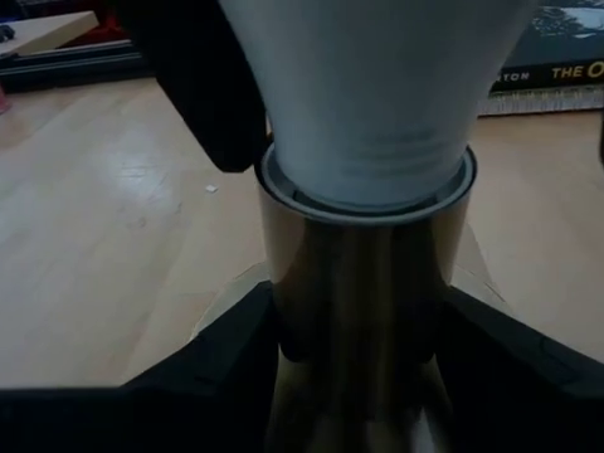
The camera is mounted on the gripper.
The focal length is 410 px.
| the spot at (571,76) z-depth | 23.2 cm. |
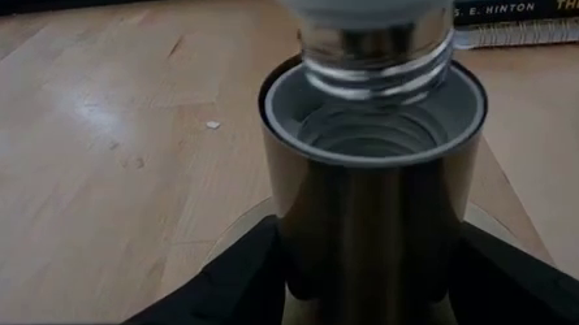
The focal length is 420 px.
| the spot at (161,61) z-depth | 27.8 cm. |
